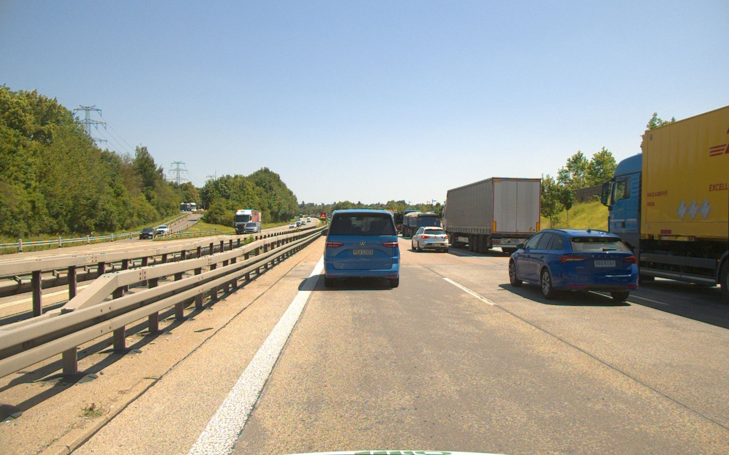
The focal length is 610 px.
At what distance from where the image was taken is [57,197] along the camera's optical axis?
7142cm

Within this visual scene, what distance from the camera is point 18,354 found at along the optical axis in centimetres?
450

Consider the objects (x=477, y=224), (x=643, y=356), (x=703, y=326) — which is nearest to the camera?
(x=643, y=356)

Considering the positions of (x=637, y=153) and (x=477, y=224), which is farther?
(x=477, y=224)

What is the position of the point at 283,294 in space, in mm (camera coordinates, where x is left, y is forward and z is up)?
(1943, 13634, -1503)

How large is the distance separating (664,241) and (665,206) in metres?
0.87

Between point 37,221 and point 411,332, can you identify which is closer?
point 411,332

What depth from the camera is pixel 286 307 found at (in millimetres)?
11548

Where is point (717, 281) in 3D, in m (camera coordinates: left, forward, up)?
(-7.45, 13.17, -1.17)

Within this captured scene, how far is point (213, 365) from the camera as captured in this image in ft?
22.3

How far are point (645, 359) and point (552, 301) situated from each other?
17.8ft

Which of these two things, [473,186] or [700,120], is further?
[473,186]

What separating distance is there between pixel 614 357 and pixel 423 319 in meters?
3.53

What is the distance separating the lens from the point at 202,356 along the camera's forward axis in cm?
726

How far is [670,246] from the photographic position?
54.5ft

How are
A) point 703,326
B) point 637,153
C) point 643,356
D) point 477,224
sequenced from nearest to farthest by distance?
point 643,356 < point 703,326 < point 637,153 < point 477,224

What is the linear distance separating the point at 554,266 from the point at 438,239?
21.4 metres

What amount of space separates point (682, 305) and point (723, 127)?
374cm

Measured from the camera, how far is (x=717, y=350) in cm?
762

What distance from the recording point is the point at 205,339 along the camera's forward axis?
326 inches

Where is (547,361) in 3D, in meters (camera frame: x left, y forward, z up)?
(-2.01, 6.95, -1.49)

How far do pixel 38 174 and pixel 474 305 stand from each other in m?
71.3

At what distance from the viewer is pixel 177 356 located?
7.23 metres
